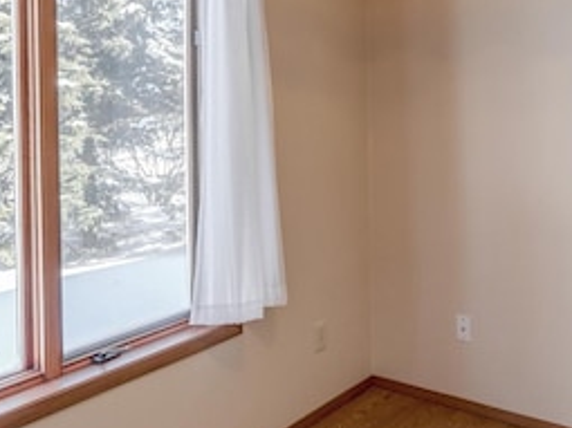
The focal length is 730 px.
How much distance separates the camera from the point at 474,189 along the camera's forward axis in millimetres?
3388

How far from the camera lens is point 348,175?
3608 mm

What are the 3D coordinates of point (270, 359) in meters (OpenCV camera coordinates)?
(-0.06, 0.62, 3.23)

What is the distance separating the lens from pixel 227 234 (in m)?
2.80

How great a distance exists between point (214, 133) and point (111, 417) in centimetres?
106

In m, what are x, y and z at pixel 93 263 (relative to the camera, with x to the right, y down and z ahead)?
(-0.67, 0.16, 2.59)

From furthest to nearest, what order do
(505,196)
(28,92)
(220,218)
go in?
1. (505,196)
2. (220,218)
3. (28,92)

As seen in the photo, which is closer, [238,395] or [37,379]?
[37,379]

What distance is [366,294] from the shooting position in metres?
3.82

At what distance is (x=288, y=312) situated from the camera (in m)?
3.30

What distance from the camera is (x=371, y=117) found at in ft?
12.1

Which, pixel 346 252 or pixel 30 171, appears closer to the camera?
pixel 30 171

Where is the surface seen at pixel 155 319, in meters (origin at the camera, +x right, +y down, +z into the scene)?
(-0.49, 0.40, 2.86)

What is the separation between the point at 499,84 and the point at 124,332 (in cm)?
193

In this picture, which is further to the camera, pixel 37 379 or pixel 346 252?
pixel 346 252

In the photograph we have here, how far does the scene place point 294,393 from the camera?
3393 millimetres

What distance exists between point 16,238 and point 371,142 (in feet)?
6.27

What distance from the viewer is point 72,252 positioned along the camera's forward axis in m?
2.52

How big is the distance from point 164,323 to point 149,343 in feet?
0.45

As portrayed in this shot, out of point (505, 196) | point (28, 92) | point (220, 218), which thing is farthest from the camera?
point (505, 196)

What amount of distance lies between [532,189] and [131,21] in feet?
6.11

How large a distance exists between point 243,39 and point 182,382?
1.32 m

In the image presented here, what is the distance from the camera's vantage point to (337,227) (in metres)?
3.57
